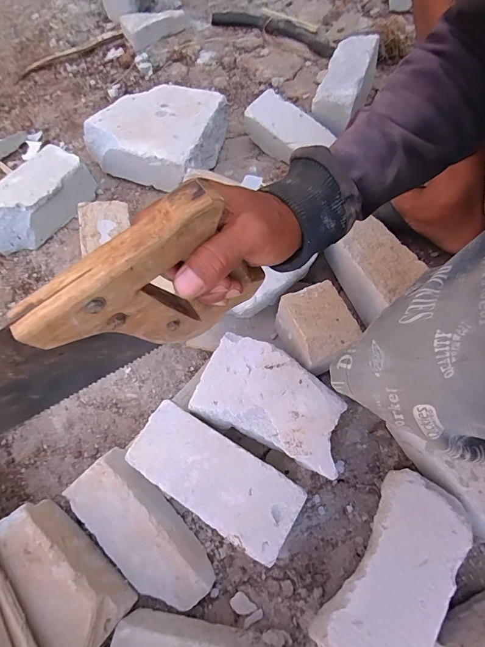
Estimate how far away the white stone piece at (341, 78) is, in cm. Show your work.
Edges: (376, 34), (332, 133)
Actual size ≈ 20.5 cm
Size in the image = √((376 - 332)² + (133 - 34)²) = 108 px
Focal length ≈ 360 px
Distance from the camera = focal length · actual size / size in the image = 360 · 20.5 / 108 = 68.3 cm
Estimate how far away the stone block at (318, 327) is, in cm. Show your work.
Edges: (281, 297), (329, 368)
Actual size ≈ 11.6 cm
Size in the image = √((329 - 281)² + (368 - 297)²) = 86 px
Distance from the camera = focal length · actual size / size in the image = 360 · 11.6 / 86 = 48.6 cm
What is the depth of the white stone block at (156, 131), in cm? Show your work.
Edges: (84, 138), (225, 138)
Actual size ≈ 26.8 cm
Size in the image = 225 - 84 = 141 px
Distance from the camera = focal length · actual size / size in the image = 360 · 26.8 / 141 = 68.4 cm
